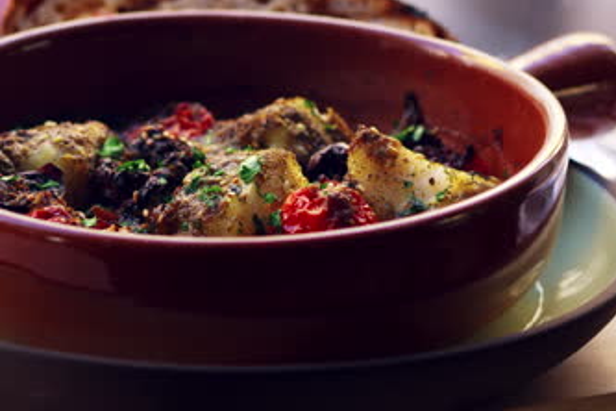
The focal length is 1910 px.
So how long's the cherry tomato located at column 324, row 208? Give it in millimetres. 22 millimetres
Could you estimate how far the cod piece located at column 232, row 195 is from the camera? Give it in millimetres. 489 millimetres
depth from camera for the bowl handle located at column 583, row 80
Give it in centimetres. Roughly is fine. 58 centimetres
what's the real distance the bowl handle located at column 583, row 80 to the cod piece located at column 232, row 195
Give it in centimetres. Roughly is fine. 14 centimetres
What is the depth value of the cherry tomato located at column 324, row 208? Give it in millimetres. 487 millimetres
